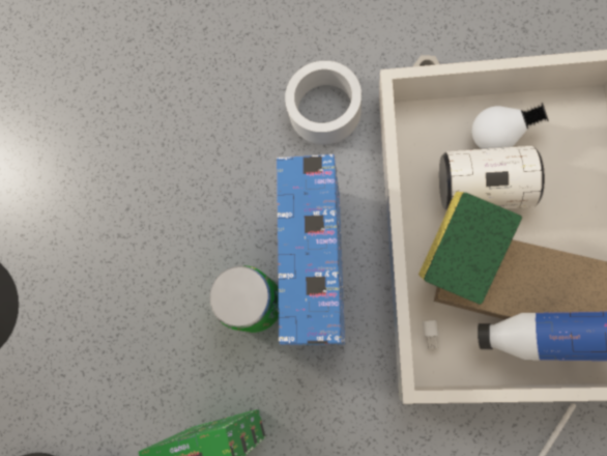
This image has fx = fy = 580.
Q: distance between the point at (x=196, y=72) and the jar at (x=244, y=298) (centimeters)? 36.5 centimetres
Straight-line distance, the point at (x=156, y=309) to the point at (x=438, y=164) (centimeters)? 42.1 centimetres
How far does the point at (x=438, y=164) lie from the point of view of this shot (centimeters)? 77.5 centimetres
